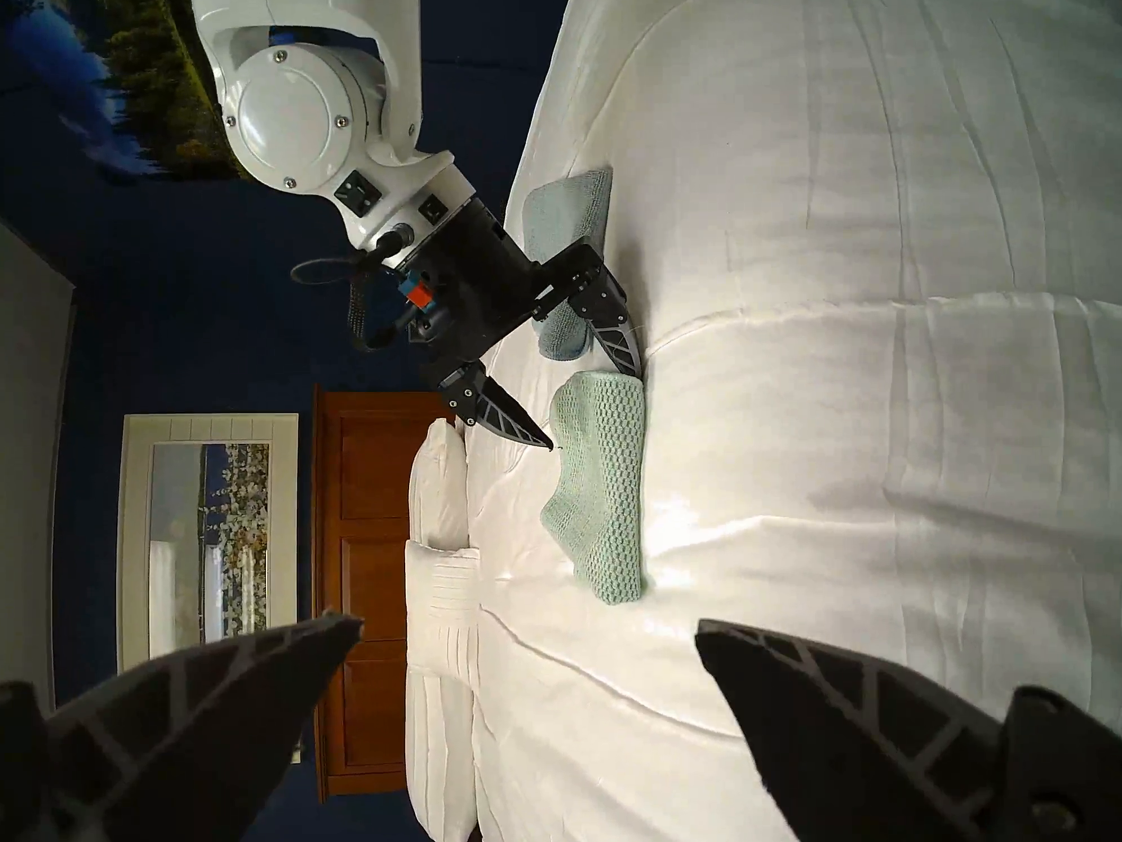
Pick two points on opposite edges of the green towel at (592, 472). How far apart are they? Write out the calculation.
Actual size ≈ 15.5 cm
Edges: (590, 588), (594, 371)
Size in the image = √((594 − 590)² + (588 − 371)²) = 217 px
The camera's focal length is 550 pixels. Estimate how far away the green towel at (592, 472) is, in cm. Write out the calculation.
Distance from the camera = focal length × actual size / size in the image = 550 × 15.5 / 217 = 39.3 cm
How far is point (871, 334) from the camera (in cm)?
23.2
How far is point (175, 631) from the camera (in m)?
2.090
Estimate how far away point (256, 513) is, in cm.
219.8
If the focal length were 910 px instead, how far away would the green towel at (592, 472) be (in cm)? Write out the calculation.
Distance from the camera = focal length × actual size / size in the image = 910 × 15.5 / 217 = 65.0 cm
